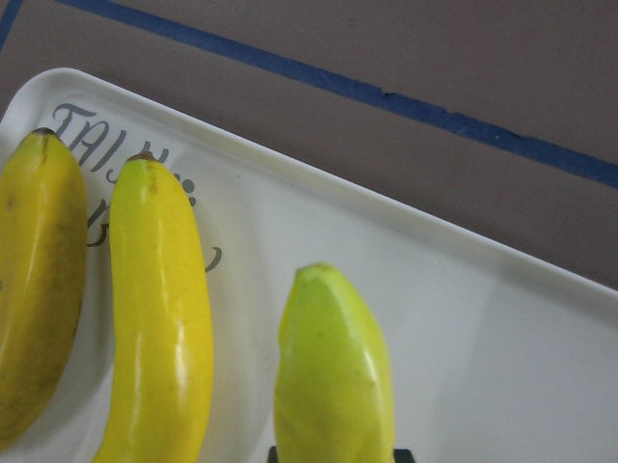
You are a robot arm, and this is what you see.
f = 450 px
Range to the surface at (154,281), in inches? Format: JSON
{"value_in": 7.6}

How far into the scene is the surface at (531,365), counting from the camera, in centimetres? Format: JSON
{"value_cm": 19.0}

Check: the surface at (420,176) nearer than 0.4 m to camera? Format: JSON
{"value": true}

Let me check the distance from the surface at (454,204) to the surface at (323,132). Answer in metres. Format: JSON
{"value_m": 0.072}

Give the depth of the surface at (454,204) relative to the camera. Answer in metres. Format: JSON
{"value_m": 0.207}

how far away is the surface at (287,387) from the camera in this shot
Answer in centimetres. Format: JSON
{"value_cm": 14.1}

